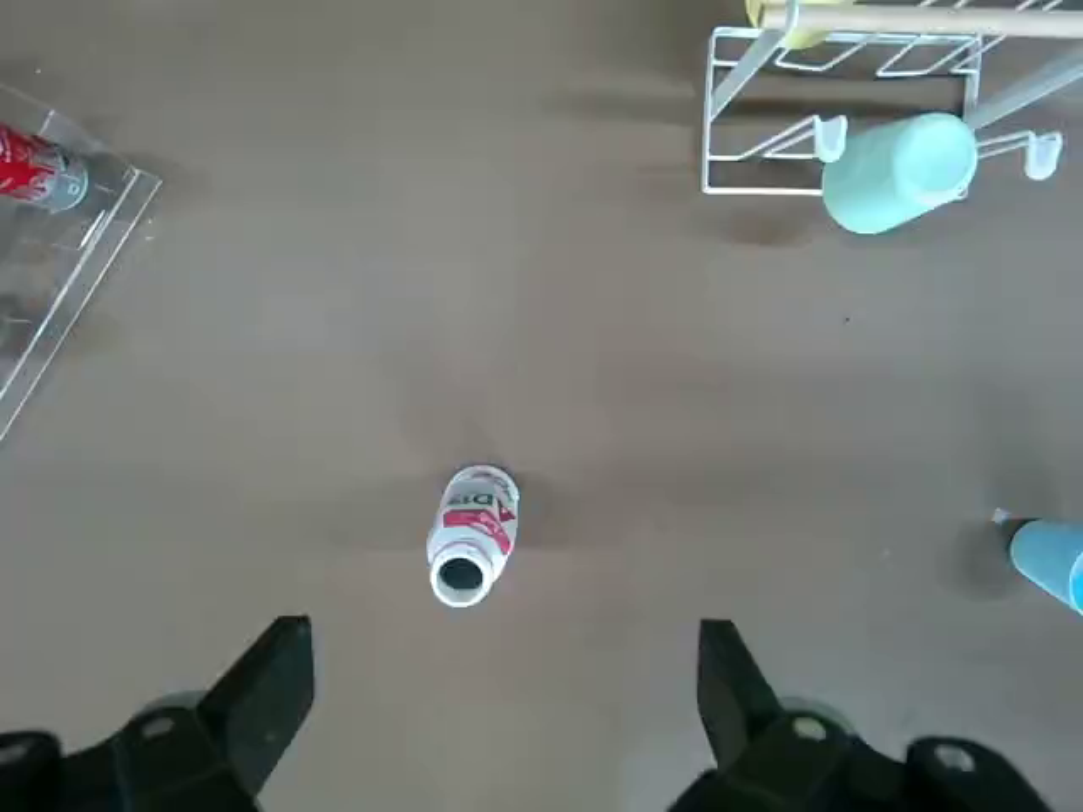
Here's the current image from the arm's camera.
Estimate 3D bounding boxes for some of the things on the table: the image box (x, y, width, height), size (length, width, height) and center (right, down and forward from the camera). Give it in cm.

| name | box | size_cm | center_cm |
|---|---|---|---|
| white bottle | [426, 465, 94, 142] | [5.7, 5.5, 19.0] | [-4.6, 8.8, 50.3] |

